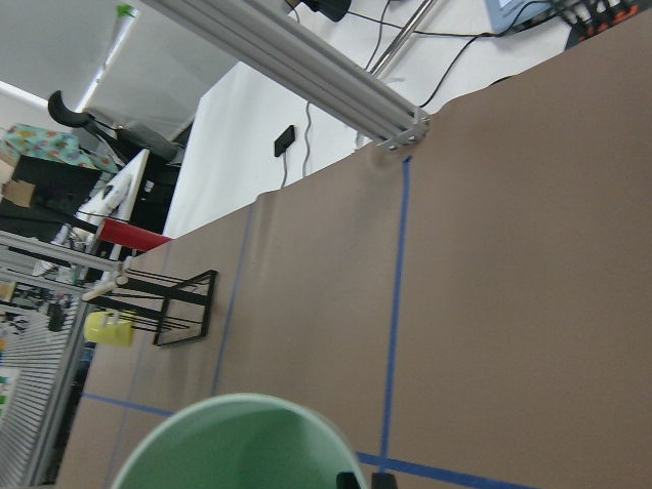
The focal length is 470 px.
> In terms of distance from the camera, does the spot at pixel [324, 16] exceed the spot at pixel [411, 49]?
yes
> What's the distance from my viewpoint to the spot at pixel [641, 340]? A rough figure will do.
around 13 inches
> Which is further into the scene, the spot at pixel [453, 330] or the spot at pixel [623, 454]?
the spot at pixel [453, 330]
> camera to the spot at pixel [81, 189] longer than camera to the spot at pixel [596, 203]?
yes
> Tell me how far it is between the spot at pixel [81, 189] and the spot at pixel [453, 330]. A rough figure will do.
around 83 inches
